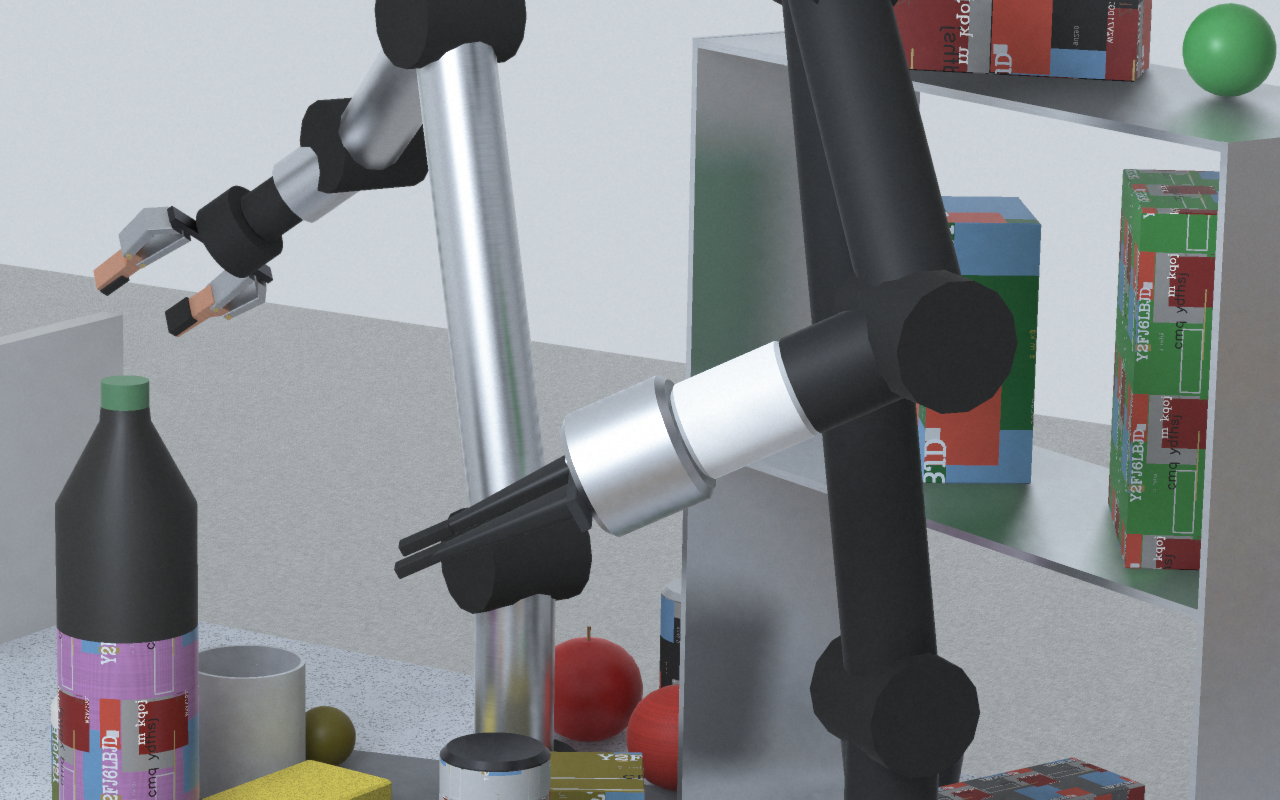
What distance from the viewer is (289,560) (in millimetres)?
6231

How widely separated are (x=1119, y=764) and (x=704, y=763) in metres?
2.781

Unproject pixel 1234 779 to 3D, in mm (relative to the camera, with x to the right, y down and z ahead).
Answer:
(328, 209, 2169)

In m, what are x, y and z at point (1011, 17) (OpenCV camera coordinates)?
(0.218, -0.225, 2.312)

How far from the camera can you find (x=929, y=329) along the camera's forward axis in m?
2.006

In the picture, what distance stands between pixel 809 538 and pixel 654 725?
165 millimetres

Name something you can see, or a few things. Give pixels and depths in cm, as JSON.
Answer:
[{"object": "mug", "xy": [249, 714], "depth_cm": 259.4}, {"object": "ball", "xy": [1229, 50], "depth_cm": 221.7}]

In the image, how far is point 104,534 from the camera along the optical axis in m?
2.404

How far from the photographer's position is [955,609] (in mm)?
6018

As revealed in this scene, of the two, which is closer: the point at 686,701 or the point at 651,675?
the point at 686,701

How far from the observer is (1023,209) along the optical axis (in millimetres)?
2424

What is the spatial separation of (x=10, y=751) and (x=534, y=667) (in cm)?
39.5

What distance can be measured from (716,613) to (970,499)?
24.9 cm

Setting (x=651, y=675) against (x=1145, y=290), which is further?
(x=651, y=675)

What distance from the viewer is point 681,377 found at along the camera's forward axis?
7.620 m

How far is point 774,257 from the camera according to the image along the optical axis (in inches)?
99.42

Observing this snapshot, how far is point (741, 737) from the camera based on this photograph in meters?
2.585

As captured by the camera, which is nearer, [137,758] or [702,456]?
[702,456]
